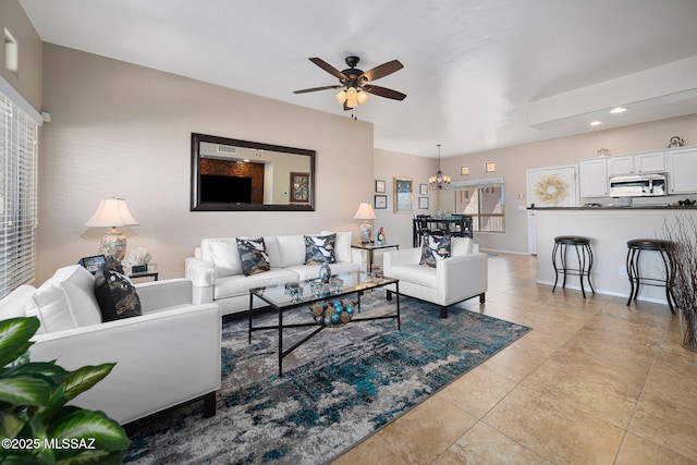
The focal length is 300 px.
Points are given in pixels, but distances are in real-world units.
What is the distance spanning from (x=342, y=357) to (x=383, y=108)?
3875 millimetres

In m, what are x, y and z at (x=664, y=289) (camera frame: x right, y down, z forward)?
(3.86, 0.69, 3.65)

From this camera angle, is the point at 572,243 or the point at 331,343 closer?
the point at 331,343

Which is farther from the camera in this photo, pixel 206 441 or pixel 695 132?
pixel 695 132

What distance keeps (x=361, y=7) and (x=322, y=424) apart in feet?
9.63

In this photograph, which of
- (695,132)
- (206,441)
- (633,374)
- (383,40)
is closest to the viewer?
(206,441)

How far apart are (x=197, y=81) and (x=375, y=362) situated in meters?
3.78

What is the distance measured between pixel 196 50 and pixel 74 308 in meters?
2.78

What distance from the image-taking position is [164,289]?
228cm

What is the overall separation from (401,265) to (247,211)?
2187 millimetres

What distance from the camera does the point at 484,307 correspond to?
138 inches

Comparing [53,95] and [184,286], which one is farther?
[53,95]

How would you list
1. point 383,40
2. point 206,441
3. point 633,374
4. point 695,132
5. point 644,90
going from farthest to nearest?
point 695,132
point 644,90
point 383,40
point 633,374
point 206,441

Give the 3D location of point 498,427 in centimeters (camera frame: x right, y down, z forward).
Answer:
(79, 103, 158)

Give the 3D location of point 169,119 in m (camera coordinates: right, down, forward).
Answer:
(-2.10, -1.33, 3.50)

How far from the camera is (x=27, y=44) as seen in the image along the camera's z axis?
99.3 inches

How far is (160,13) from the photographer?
2494mm

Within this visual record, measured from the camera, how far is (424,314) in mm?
3275

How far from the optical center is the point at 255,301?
10.5 ft

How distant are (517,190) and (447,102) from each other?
165 inches

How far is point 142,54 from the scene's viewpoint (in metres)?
3.12

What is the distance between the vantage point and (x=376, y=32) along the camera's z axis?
8.89 ft

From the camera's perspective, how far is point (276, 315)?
3.25 m
